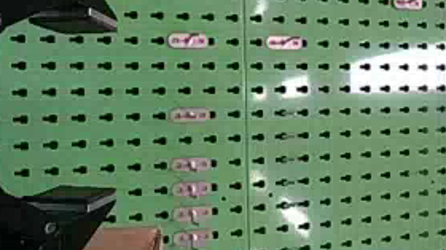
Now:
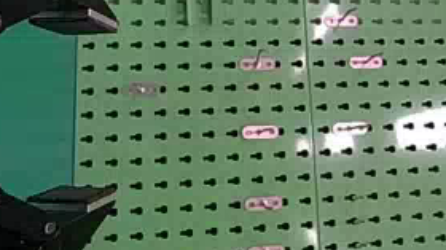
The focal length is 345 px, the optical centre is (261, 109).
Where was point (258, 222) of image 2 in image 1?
[184, 133]
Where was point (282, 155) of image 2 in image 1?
[212, 65]
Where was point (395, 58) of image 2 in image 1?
out of view
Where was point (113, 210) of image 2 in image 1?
[24, 118]
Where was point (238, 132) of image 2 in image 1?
[164, 40]
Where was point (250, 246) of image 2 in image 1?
[175, 157]
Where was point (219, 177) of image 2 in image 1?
[142, 86]
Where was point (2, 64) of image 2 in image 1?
out of view
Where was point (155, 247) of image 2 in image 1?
[72, 156]
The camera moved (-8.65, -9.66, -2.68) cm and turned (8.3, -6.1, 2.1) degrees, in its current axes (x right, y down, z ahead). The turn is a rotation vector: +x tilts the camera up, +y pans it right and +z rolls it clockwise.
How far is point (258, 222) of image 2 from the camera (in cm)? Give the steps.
Same point in image 1: (184, 133)
Lens distortion: small
With the camera's turn undone = (184, 133) rotated by (-8.3, 6.1, -2.1) degrees = (222, 185)
Disparity in y = 185 - 222 = -37 px
Pixels from centre = 185 - 109 = 76 px
Depth = (focal length · move down - pixels from centre · move ahead) / disparity = (345 · (-9.66) - 76 · (-2.68)) / (-37) = (-3332.7 - (-203.68)) / (-37) = -3129.02 / (-37) = 84.6 cm
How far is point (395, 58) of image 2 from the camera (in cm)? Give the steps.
Same point in image 1: out of view, so can't triangulate
Depth by eye ≈ 94.9 cm
